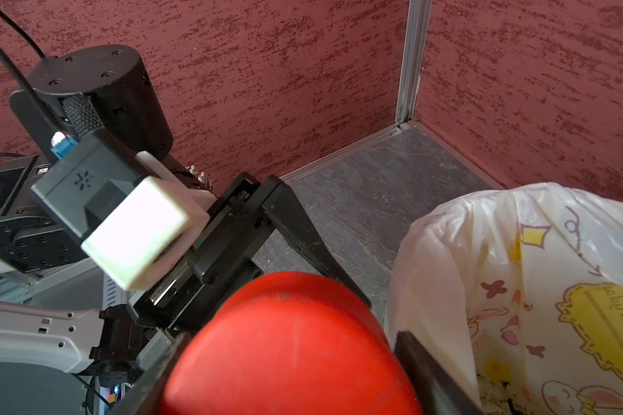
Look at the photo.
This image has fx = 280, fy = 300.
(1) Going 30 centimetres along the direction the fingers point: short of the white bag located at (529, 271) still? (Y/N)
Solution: N
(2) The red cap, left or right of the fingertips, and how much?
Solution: 0.1 centimetres left
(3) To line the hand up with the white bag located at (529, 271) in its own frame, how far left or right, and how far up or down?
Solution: 21.1 centimetres right, then 8.4 centimetres down
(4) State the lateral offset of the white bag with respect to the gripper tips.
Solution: 21.1 centimetres right
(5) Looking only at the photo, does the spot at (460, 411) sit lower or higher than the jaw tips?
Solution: lower
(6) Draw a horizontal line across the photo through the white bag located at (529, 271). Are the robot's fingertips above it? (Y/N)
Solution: N
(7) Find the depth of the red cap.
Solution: 6.5 centimetres
